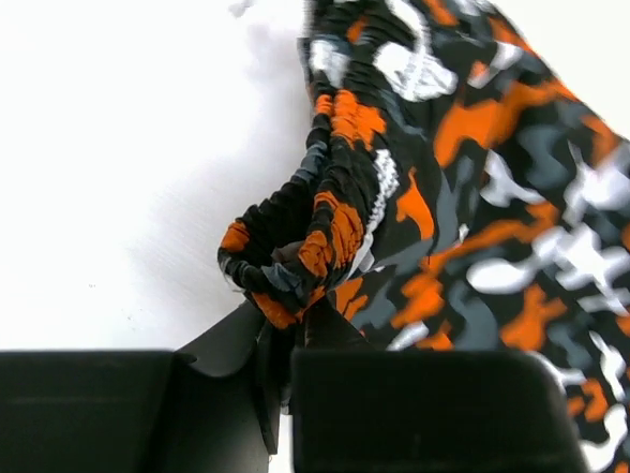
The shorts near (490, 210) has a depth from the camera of 294 millimeters.
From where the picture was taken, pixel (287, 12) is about 280 millimeters away.
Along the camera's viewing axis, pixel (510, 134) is 283 millimeters out.
